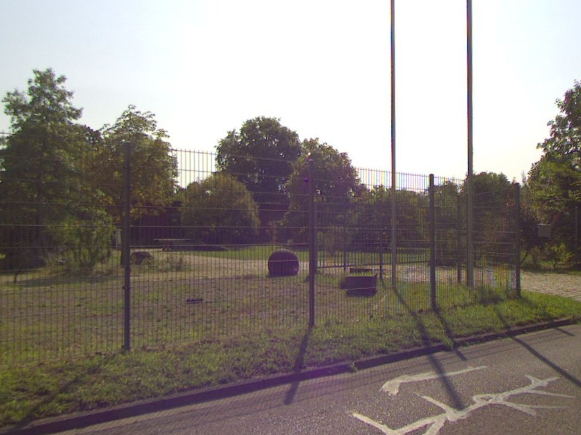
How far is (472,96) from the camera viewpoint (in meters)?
11.0

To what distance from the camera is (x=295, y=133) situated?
78.0 metres

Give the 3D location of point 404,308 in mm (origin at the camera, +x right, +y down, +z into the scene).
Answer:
(1713, 1315, 9007)

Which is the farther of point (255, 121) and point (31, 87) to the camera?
point (255, 121)

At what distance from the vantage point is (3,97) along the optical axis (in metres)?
29.4

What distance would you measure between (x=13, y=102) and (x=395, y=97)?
74.6ft

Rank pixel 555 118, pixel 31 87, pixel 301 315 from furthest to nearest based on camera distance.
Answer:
pixel 31 87
pixel 555 118
pixel 301 315

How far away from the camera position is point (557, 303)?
10.0 m

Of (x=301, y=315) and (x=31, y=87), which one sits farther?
(x=31, y=87)

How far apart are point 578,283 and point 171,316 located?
10.2 m

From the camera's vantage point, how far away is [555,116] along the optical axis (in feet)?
85.1

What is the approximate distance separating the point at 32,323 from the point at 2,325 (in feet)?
1.30

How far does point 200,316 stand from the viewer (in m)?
9.27

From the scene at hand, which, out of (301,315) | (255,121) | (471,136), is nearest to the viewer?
(301,315)

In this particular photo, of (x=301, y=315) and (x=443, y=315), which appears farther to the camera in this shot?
(x=301, y=315)

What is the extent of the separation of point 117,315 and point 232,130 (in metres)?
70.4

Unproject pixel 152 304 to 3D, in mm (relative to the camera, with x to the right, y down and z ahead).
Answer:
(-2456, 1508, 10815)

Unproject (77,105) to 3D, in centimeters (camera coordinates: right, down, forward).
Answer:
(-1072, -543, 3056)

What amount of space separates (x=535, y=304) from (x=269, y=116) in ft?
227

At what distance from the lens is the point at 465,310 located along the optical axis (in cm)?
882

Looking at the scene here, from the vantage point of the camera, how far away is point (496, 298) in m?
10.1

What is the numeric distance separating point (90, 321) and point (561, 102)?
2214 cm

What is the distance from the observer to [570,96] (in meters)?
24.5
